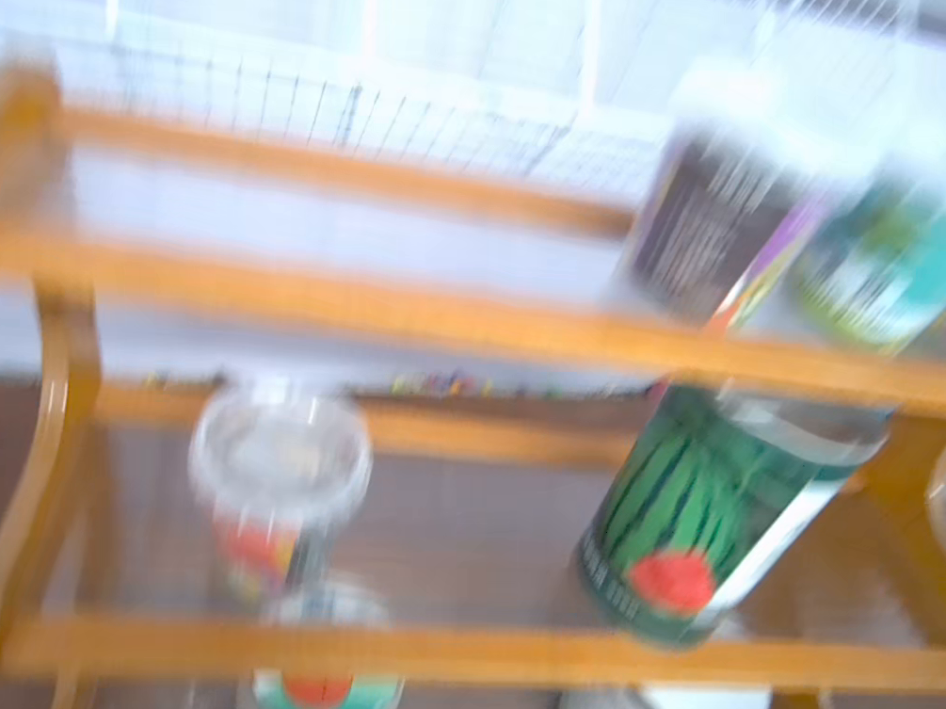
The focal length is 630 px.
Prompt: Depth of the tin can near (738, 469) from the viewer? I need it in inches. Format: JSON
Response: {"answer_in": 9.1}

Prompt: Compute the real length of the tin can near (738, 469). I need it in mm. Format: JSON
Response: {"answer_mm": 117}

